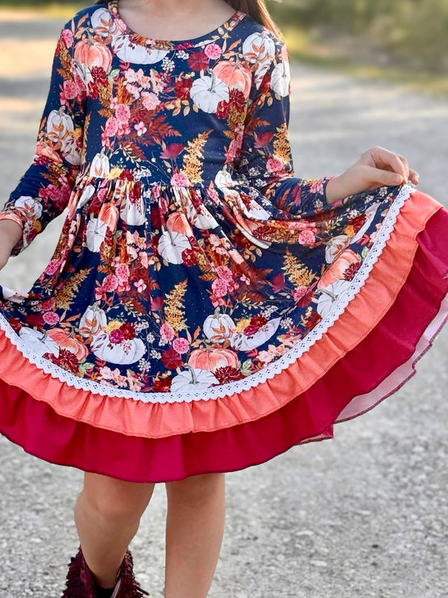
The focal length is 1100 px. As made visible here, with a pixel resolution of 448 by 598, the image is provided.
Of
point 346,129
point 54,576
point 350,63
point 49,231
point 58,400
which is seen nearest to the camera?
point 58,400

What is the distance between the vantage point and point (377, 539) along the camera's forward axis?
3.10 meters

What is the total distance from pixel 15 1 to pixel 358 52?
1679cm

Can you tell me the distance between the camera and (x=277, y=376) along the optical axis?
2.06 meters

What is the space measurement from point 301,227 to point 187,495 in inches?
22.9

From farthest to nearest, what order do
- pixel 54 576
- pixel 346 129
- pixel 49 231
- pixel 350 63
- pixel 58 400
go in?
pixel 350 63, pixel 346 129, pixel 49 231, pixel 54 576, pixel 58 400

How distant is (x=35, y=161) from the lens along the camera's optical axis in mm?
2336

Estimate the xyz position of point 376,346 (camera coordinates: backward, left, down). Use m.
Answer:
(-2.09, -0.29, 0.09)

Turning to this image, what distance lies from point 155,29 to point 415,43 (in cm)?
1449

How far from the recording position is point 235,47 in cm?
223

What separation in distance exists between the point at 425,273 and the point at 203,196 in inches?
17.8

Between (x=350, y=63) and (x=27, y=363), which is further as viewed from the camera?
(x=350, y=63)

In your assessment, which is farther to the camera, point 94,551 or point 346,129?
point 346,129

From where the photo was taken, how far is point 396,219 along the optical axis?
2133 mm

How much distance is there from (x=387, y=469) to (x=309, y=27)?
1648cm

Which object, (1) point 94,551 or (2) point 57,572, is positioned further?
(2) point 57,572

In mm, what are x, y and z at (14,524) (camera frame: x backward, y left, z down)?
(-3091, 588, 628)

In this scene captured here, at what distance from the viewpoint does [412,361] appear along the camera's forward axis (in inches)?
86.4

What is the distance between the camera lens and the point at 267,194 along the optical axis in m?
2.29

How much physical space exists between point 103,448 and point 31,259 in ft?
12.6

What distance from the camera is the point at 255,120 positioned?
7.46ft

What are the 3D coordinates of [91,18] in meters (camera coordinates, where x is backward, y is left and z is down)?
(-2.28, 0.28, -0.59)

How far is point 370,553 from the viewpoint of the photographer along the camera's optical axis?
9.89 feet
